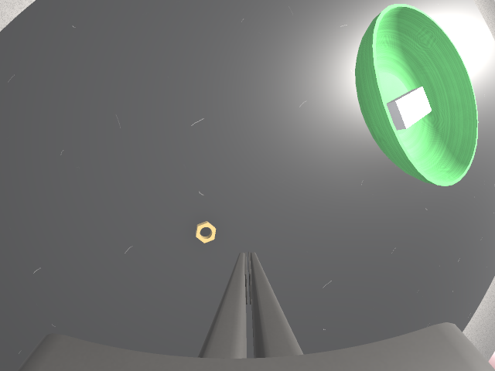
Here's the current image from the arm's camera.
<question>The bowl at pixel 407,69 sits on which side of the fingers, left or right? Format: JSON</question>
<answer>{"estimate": "right"}</answer>
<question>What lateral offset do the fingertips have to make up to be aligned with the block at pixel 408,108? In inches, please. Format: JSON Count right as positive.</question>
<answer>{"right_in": 6.0}</answer>
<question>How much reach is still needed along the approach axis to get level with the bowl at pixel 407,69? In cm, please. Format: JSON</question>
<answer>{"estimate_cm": 12.9}</answer>
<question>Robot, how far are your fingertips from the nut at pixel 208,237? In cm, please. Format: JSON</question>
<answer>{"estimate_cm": 6.3}</answer>
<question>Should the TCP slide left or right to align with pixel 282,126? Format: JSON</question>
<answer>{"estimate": "right"}</answer>
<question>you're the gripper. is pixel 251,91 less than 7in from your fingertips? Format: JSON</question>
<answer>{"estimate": true}</answer>
